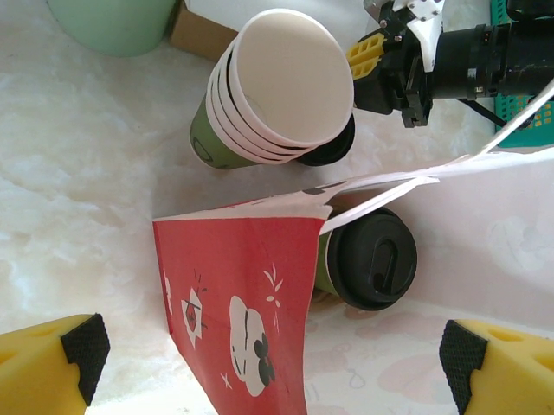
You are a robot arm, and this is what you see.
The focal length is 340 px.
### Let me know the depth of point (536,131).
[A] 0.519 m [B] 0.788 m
[A] 0.519 m

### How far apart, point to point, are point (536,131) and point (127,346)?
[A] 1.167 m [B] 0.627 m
[B] 0.627 m

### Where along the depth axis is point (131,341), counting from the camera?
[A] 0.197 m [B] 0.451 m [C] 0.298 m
[C] 0.298 m

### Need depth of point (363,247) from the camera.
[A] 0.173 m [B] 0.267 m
[B] 0.267 m

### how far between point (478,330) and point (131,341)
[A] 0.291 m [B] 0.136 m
[A] 0.291 m

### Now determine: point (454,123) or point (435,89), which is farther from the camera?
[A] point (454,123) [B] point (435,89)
[A] point (454,123)

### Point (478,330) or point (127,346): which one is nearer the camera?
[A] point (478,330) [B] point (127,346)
[A] point (478,330)

